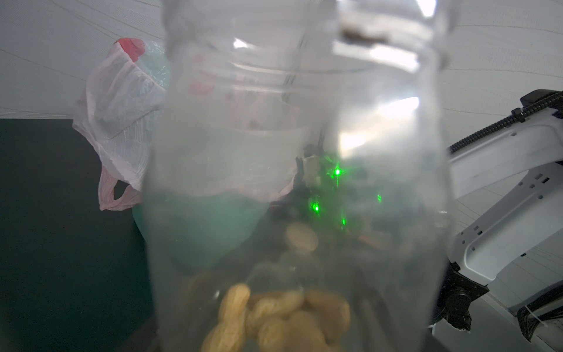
Input: Is distance camera to the point at (52, 254) smaller than 5 inches?
Output: no
Input: Tell me if the point at (105, 296) is beyond 5 inches from the camera.
Output: yes
Input: How much further from the lens than the point at (231, 321) is the point at (85, 338) (inches)?
Output: 6.1 inches
Input: Farther one, the point at (126, 158) or the point at (59, 31)?
Output: the point at (59, 31)
Input: How far off is the point at (144, 18) from whoever took this picture (inches)?
Output: 17.8 inches
